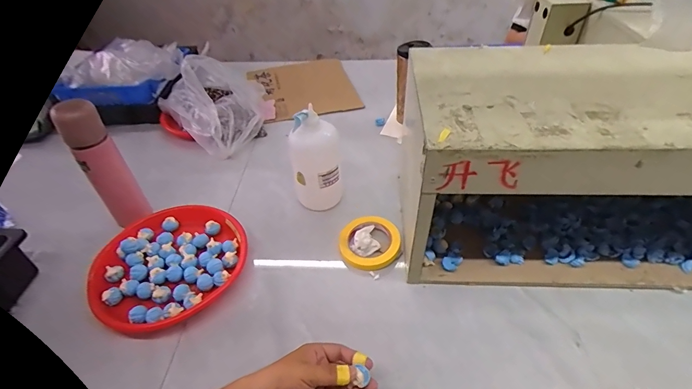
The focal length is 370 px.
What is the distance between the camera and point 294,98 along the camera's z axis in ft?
3.943

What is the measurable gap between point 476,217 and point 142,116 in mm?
818

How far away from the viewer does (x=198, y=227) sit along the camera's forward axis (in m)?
0.689

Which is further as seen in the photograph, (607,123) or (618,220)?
(618,220)

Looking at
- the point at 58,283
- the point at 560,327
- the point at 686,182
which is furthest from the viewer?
the point at 58,283

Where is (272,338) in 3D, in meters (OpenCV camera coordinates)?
(-0.110, 0.216, 0.551)

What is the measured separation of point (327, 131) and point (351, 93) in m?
0.804

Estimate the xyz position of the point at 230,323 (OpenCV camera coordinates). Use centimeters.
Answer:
(-17.7, 19.8, 56.6)

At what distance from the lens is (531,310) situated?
57.0cm

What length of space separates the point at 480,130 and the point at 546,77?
0.166 meters

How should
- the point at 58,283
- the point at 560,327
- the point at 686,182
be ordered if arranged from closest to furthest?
the point at 686,182 → the point at 560,327 → the point at 58,283

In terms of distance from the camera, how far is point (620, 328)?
536mm

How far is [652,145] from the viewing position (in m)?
0.412

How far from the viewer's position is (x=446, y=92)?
1.690ft

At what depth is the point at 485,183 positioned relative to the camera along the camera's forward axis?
1.505 ft

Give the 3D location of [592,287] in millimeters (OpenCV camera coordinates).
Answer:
(391, 147, 585)

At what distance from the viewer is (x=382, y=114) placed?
974mm

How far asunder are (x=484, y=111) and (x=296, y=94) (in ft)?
2.734

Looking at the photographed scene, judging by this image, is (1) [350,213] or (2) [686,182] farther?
(1) [350,213]

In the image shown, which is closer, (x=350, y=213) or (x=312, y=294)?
(x=312, y=294)

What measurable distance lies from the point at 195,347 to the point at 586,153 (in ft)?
1.888

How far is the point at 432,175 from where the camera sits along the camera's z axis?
1.497ft

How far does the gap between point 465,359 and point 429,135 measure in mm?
327
